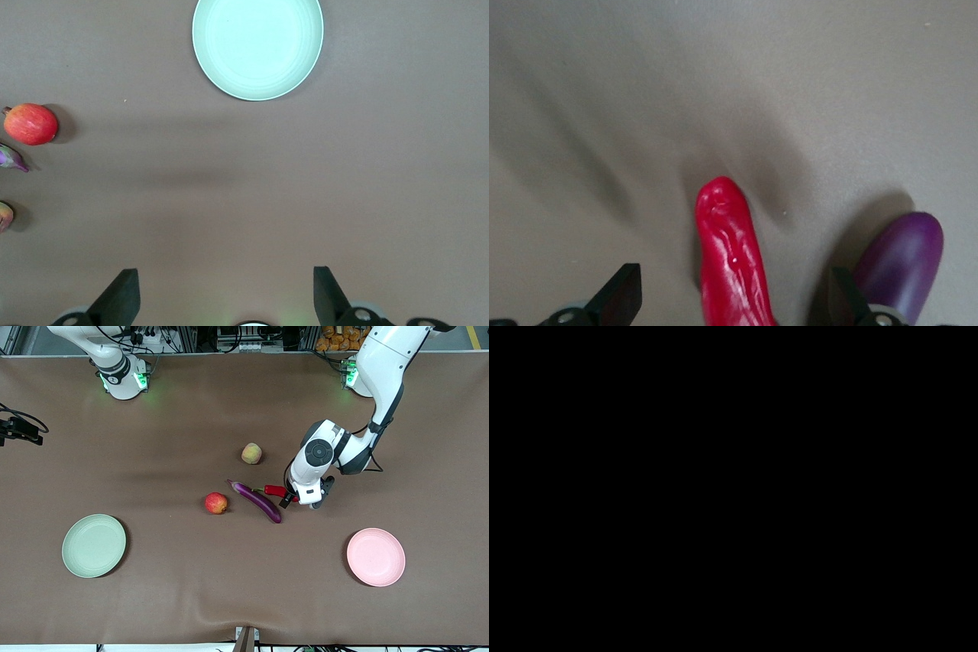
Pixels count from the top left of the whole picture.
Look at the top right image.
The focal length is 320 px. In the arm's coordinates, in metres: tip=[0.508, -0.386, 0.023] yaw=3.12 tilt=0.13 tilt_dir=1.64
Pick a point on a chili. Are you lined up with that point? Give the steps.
Chili: at (734, 278)
Where the gripper would land: (736, 284)
Error right in the picture ≈ 0.000 m
Error up in the picture ≈ 0.007 m
Picture right, in the arm's axes = (cos(yaw), sin(yaw)) = (cos(3.12), sin(3.12)) = (-1.000, 0.022)
Picture up, in the arm's axes = (-sin(yaw), cos(yaw)) = (-0.022, -1.000)
Move = error right × picture right + error up × picture up = 0.000 × (-1.000, 0.022) + 0.007 × (-0.022, -1.000) = (0.000, -0.007) m
Target = tip + move = (0.508, -0.386) + (0.000, -0.007) = (0.508, -0.393) m
Distance to move = √(0.000² + (-0.007)²) = 0.007 m
Lined up (within 0.02 m)? 0.007 < 0.02, so yes
